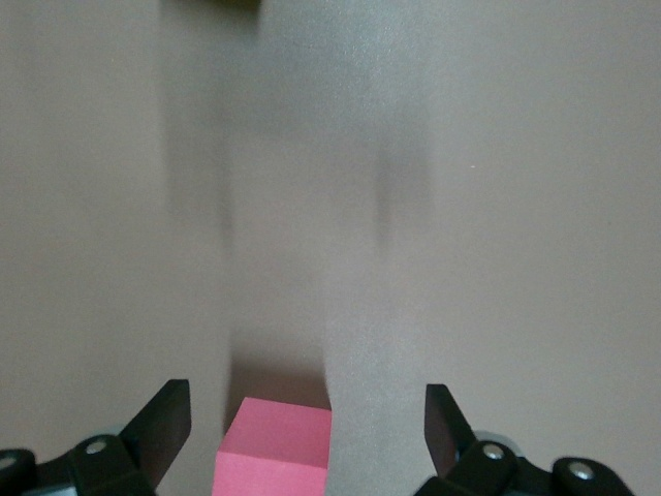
What's the move from fingertips to the bright pink cube at (274, 448), per gripper axis? Reply in plain English.
Along the gripper's own axes, the bright pink cube at (274, 448) is offset from the fingertips by 0.9 in to the left, 2.0 in down and 2.0 in forward.

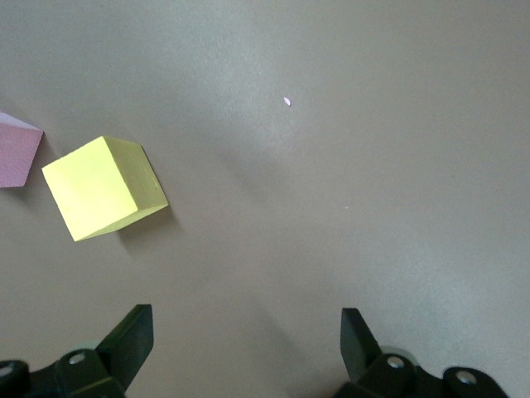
What's the move from fingertips to the yellow block at (103, 186), per gripper axis? Reply in plain English.
Along the gripper's own axes, the yellow block at (103, 186) is offset from the fingertips by 4.5 in to the left, 2.7 in up and 3.4 in forward.

